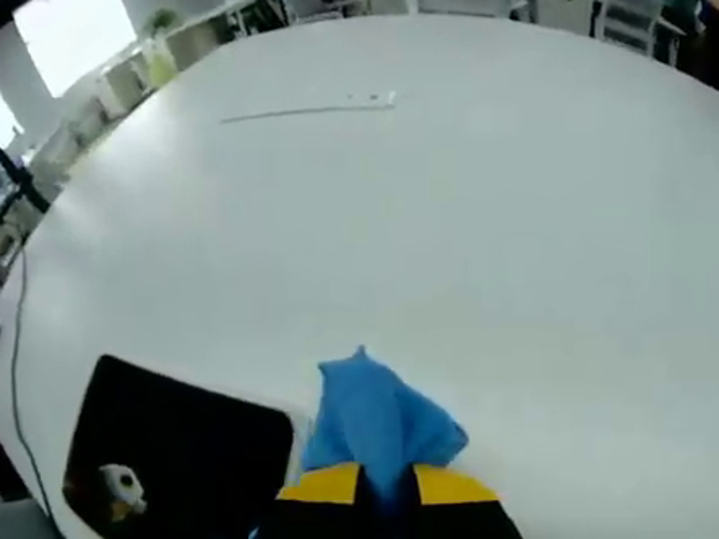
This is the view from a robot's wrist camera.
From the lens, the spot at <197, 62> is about eighty-seven centimetres away.
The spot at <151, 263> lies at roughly thirty-one centimetres from the camera.
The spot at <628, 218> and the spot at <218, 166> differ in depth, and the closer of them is the spot at <628, 218>.
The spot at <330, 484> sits eight centimetres from the camera.
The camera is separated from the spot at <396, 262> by twenty-six centimetres.
